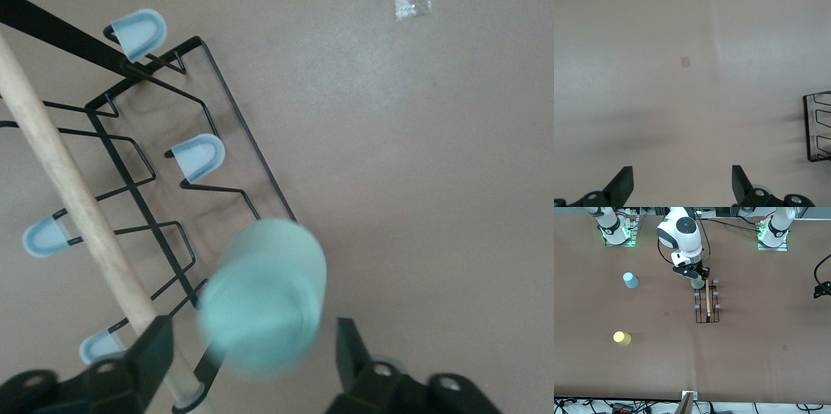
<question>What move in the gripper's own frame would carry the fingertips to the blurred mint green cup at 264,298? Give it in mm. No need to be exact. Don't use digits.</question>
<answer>Right: four millimetres, up: fifteen millimetres and forward: three millimetres</answer>
